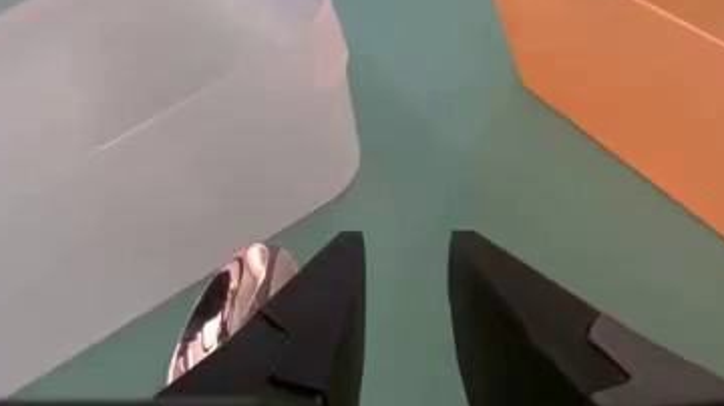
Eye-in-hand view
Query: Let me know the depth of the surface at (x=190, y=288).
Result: 21.0 cm
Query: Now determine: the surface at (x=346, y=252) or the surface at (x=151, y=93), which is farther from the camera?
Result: The surface at (x=151, y=93)
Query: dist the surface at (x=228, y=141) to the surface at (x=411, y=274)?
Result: 6.4 cm
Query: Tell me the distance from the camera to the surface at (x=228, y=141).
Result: 18.5 cm
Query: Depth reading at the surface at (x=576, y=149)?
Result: 19.9 cm
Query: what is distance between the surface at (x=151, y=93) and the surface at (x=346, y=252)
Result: 19.6 cm
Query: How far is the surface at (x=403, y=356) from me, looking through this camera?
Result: 17.2 cm
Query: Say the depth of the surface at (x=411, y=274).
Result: 18.7 cm
